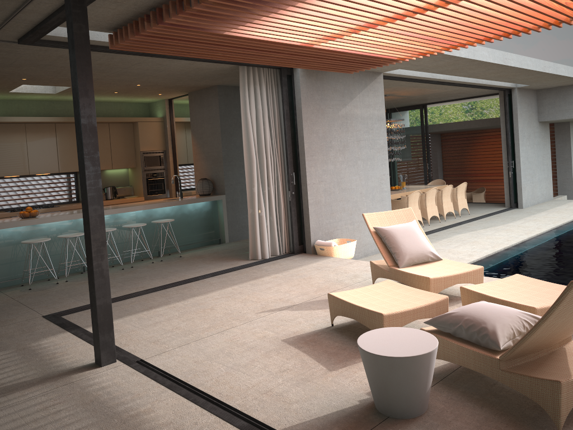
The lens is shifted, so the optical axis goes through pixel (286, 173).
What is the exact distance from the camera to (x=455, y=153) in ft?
67.9

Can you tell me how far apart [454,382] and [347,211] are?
5.16 metres

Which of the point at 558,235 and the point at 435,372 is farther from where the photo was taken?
the point at 558,235

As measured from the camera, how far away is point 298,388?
3.28m

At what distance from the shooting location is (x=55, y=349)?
429 cm

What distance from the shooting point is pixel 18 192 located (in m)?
9.40

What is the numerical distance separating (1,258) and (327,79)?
5.48 m

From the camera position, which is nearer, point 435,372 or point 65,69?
point 435,372

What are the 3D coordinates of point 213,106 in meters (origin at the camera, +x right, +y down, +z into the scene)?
(-1.38, -1.26, 9.33)

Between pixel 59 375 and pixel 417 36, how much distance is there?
479 centimetres

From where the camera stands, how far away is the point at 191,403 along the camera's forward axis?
10.3ft

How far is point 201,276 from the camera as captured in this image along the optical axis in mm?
6660

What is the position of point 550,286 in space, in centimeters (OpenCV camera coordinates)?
(225, 96, 421)

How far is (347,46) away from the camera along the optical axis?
580 cm

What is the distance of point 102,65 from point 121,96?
3.01 m

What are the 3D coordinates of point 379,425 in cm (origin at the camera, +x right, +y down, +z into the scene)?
(52, 141, 276)

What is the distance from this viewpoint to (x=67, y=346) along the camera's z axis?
14.2 ft

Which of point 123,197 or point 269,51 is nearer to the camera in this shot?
point 269,51

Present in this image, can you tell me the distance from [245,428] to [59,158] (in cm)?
798

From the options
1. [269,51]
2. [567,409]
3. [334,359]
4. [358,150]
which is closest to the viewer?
[567,409]

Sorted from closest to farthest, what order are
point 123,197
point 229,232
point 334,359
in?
point 334,359, point 229,232, point 123,197

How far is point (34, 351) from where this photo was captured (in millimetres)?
4256

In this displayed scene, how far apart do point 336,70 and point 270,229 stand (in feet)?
8.67
